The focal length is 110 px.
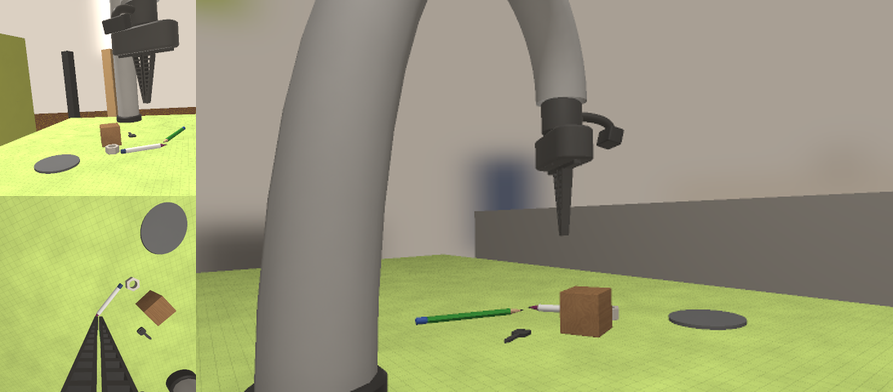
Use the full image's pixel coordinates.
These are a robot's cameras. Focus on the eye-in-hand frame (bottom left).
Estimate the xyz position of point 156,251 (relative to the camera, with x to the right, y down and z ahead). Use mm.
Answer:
(117, -84, 211)

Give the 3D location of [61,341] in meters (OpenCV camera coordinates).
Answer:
(-0.092, 0.120, 0.269)

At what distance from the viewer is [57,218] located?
0.195 meters

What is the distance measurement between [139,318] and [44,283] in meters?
0.231

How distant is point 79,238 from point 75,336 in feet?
0.725

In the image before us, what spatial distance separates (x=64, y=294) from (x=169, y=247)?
23.6 centimetres

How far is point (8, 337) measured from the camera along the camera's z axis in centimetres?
26.2

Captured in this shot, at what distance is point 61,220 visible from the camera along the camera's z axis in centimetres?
19.6

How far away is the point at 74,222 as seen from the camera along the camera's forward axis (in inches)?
7.76

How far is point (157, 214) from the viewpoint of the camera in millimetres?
194

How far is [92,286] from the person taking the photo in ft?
0.761

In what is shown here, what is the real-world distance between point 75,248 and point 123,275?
111mm

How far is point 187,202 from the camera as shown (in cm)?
19.3

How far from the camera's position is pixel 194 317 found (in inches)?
10.22

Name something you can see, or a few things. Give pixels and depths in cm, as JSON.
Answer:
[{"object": "key", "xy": [143, 332], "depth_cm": 26.3}, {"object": "nut", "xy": [135, 284], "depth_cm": 22.7}, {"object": "coaster", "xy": [163, 228], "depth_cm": 20.0}, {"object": "cube", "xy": [155, 307], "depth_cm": 20.0}, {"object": "pen", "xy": [109, 299], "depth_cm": 23.2}]

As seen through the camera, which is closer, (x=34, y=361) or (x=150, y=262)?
(x=150, y=262)

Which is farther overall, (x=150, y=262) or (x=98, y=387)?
(x=98, y=387)
